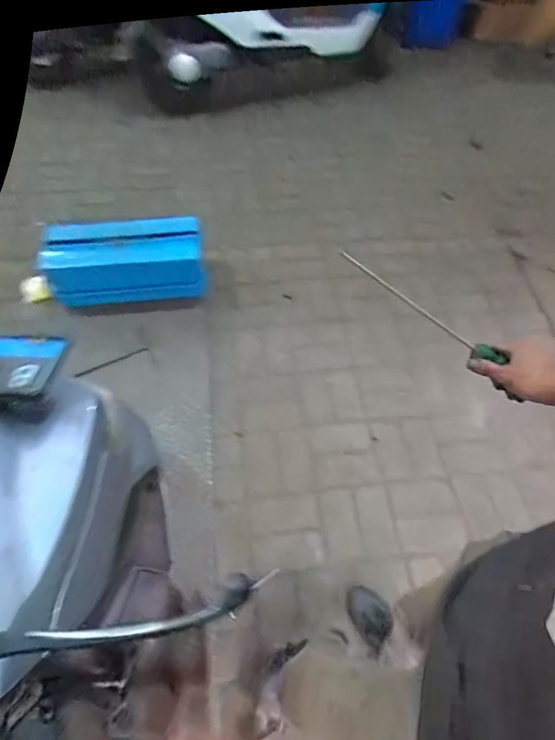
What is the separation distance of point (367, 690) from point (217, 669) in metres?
0.422

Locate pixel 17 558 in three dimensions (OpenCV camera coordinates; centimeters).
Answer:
(-21.9, 15.9, 35.9)

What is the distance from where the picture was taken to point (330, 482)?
1316mm

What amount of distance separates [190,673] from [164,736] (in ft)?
0.093

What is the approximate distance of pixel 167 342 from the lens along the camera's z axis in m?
1.468

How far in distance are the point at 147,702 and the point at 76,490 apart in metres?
0.275

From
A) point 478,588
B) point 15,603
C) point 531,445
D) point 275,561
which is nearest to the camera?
point 15,603

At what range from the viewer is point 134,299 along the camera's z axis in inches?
63.47

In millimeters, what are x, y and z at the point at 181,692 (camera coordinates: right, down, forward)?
(-51, 171, 226)

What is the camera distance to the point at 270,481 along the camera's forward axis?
1.282 m

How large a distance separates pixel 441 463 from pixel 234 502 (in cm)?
65.2

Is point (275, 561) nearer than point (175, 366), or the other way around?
point (275, 561)

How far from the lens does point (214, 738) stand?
0.215 metres

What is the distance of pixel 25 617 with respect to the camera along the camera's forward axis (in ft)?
1.147

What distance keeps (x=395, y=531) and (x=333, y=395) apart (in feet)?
1.510

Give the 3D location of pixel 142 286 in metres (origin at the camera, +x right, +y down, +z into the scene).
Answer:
(-0.497, -0.308, 1.573)

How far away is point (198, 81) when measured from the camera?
1.704 metres

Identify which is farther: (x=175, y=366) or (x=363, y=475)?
(x=175, y=366)

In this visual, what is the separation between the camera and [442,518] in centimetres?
128.3

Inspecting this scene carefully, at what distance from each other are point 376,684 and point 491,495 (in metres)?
0.901

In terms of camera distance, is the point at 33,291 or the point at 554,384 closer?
the point at 554,384

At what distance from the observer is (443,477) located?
132.5 centimetres

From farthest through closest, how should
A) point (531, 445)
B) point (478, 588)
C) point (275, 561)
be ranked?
point (531, 445), point (275, 561), point (478, 588)
